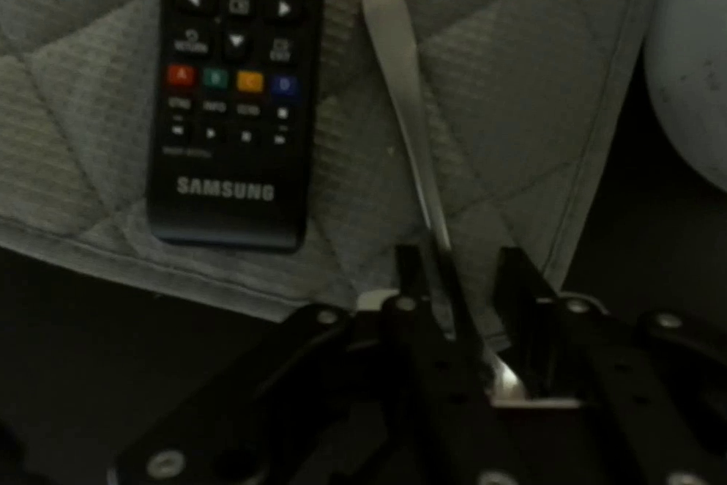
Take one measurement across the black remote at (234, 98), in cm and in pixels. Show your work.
True size ~ 4.2 cm
Edge pixels: (157, 93), (315, 105)
Apparent size = sqrt((315 - 157)**2 + (105 - 93)**2) = 158 px
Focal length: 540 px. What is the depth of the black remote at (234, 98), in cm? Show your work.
Depth = focal length * true size / apparent size = 540 * 4.2 / 158 = 14.4 cm
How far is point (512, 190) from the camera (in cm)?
17.3
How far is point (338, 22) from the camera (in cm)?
16.5
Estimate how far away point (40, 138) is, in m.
0.16
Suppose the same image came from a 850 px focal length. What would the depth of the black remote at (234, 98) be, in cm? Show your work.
Depth = focal length * true size / apparent size = 850 * 4.2 / 158 = 22.6 cm
